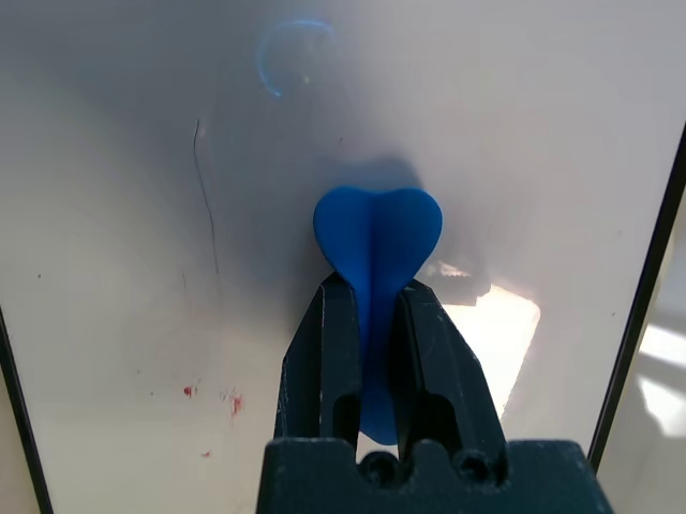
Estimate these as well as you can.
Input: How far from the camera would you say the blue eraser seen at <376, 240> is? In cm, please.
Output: 11.0
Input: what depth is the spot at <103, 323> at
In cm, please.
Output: 14.3
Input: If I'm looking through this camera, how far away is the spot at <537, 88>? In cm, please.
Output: 12.0
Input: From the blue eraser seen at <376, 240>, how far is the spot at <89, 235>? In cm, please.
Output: 9.3
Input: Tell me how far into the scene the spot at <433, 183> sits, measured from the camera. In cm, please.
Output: 12.9
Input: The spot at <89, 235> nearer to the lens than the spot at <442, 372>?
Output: nope
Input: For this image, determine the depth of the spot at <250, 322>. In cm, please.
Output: 14.3
